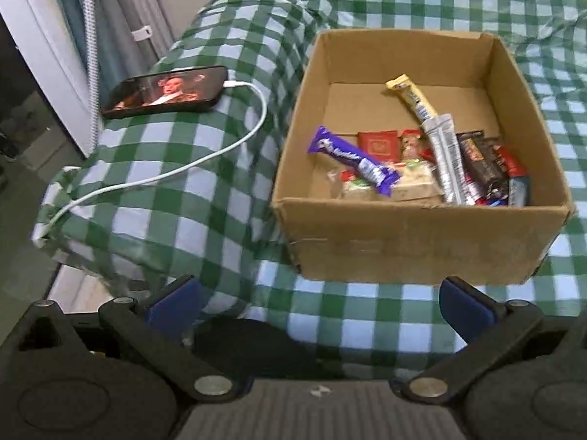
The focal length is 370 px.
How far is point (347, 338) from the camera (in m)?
0.364
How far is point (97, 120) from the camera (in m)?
0.737
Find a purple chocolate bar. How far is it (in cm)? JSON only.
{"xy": [357, 160], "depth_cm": 40.2}
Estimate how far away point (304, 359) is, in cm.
35.2
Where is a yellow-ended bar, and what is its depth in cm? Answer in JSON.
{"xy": [409, 98], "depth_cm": 51.9}
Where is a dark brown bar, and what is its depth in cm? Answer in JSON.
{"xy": [483, 164], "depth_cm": 41.3}
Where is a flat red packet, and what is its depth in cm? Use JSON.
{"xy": [379, 146], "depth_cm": 48.0}
